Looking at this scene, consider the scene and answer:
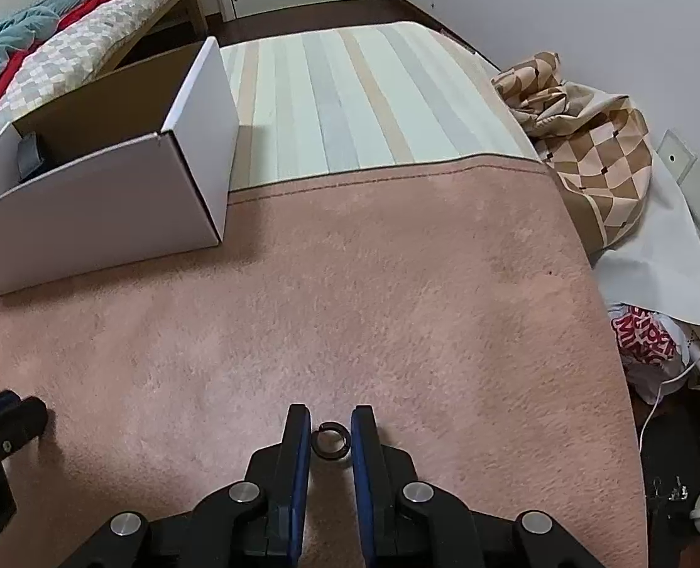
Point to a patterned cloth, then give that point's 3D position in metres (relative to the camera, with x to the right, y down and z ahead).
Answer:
[590,156], at (0.433, -0.238, 0.573)

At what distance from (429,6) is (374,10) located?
45.7cm

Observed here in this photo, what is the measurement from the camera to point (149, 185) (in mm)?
148

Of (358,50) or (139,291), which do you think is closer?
(139,291)

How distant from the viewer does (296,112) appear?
25.8 centimetres

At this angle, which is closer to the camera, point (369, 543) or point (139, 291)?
point (369, 543)

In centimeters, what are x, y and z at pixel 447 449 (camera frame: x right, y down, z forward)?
(3.6, 5.9, 12.7)

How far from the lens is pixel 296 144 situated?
0.765ft

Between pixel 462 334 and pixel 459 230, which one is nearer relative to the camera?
pixel 462 334

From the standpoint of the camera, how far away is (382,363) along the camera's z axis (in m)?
0.148

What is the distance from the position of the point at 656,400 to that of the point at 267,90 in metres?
0.686

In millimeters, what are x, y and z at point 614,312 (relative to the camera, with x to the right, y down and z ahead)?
(414, 35, 501)

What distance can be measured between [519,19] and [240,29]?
148.8 centimetres

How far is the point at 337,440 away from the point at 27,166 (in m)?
0.261

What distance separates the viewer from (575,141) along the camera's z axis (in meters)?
0.597

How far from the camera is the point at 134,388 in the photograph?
0.478 feet

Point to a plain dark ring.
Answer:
(331,442)

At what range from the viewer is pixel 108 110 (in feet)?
0.715

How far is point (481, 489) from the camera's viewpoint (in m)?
0.118
